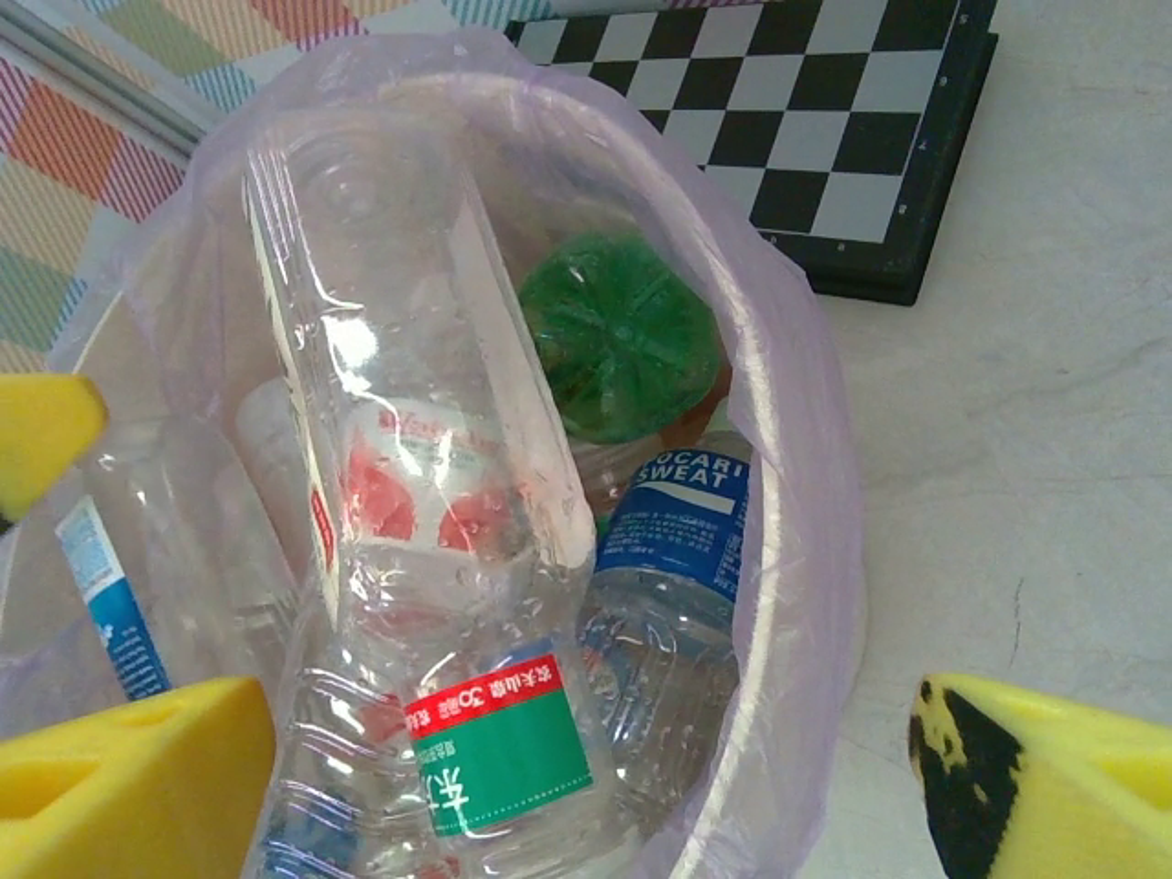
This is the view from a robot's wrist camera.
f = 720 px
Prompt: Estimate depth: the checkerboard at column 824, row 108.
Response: 429 mm, roughly.

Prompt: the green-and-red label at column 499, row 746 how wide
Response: It measures about 33 mm.

